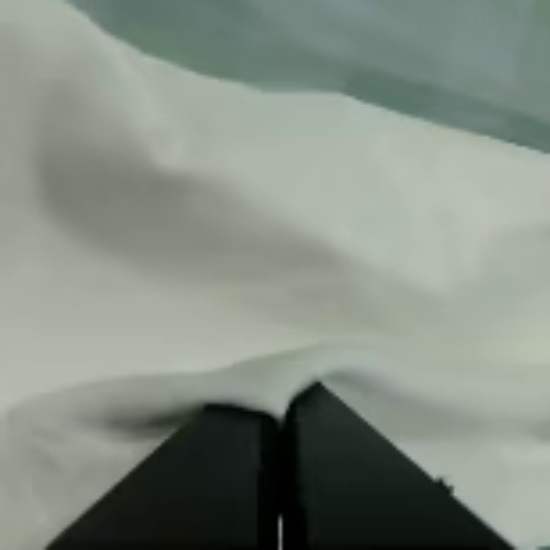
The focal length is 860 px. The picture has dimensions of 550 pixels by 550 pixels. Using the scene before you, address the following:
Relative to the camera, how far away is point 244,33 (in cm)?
22.0

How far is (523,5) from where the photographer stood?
0.923 ft

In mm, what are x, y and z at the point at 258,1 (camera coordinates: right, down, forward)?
(-4, -70, 219)

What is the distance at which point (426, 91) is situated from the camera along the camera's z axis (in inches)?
10.45

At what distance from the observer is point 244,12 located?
0.715 ft

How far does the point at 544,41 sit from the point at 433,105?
2.19 inches

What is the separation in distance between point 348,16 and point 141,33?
6.5cm

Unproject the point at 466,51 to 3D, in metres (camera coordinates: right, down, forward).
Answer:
(0.061, -0.071, 0.271)

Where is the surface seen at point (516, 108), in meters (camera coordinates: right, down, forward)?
(0.083, -0.057, 0.294)

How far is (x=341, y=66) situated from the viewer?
24.2 centimetres

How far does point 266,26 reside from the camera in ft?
0.732

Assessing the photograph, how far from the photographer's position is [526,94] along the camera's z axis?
296mm

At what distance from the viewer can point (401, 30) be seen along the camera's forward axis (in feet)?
0.827

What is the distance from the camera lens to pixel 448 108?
10.77 inches
